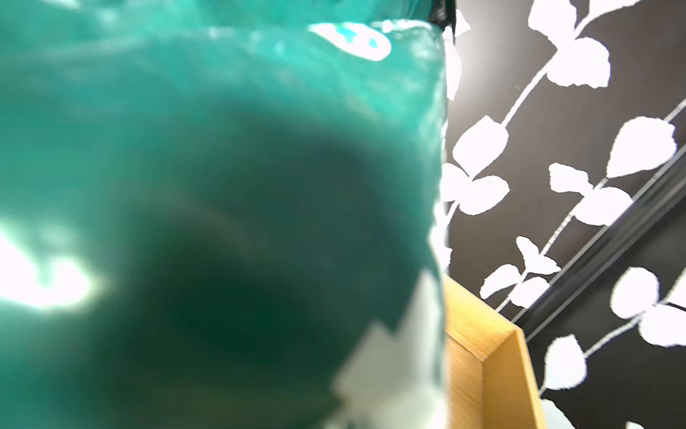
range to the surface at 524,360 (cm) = 33.5
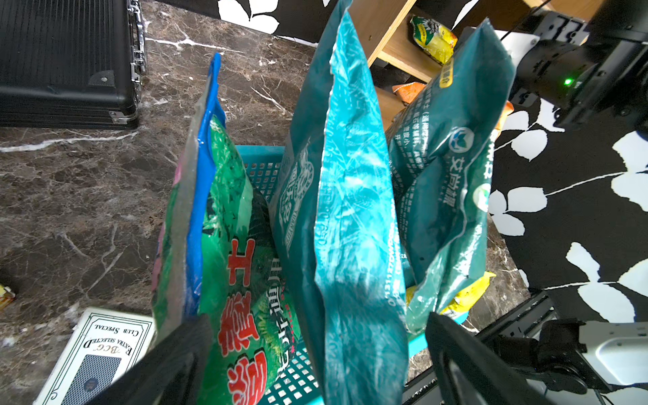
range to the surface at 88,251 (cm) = 25.0
